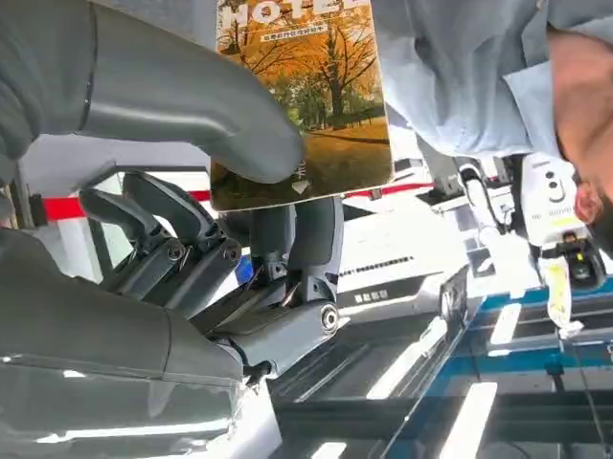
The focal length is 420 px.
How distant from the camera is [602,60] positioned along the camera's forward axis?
62.7 cm

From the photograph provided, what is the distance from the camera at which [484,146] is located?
2.210 ft

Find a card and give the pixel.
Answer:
(306,96)

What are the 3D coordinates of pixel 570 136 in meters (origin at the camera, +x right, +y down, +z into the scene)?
(0.390, -0.138, 0.624)

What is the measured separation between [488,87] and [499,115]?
0.151 ft

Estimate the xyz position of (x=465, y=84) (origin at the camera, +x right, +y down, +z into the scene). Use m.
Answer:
(0.241, -0.221, 0.637)

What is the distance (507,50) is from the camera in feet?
2.082

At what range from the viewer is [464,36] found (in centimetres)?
63.6

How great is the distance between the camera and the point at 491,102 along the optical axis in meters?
0.642

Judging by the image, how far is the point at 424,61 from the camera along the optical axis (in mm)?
649

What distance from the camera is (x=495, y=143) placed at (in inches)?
26.48

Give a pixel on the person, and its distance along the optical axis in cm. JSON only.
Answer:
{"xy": [555, 86], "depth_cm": 63.6}

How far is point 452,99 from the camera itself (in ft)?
2.101
